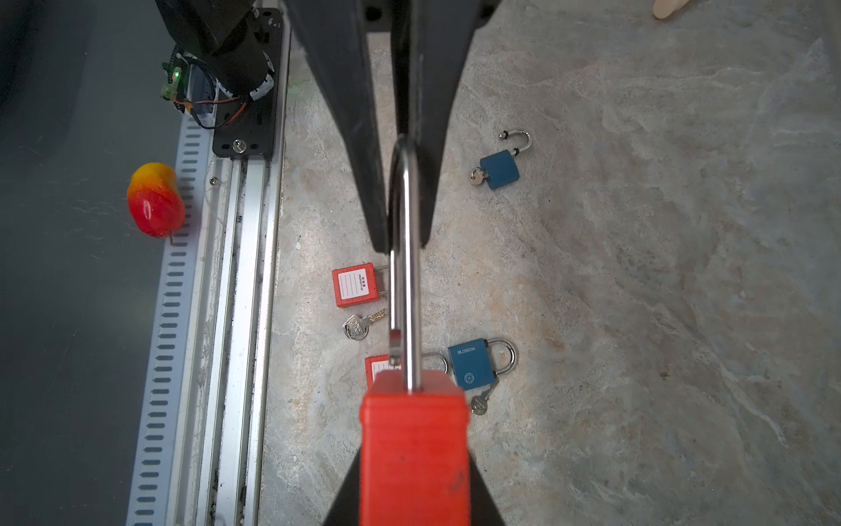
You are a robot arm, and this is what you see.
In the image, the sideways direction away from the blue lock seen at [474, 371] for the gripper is left.
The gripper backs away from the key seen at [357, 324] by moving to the right.
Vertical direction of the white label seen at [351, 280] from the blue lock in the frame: up
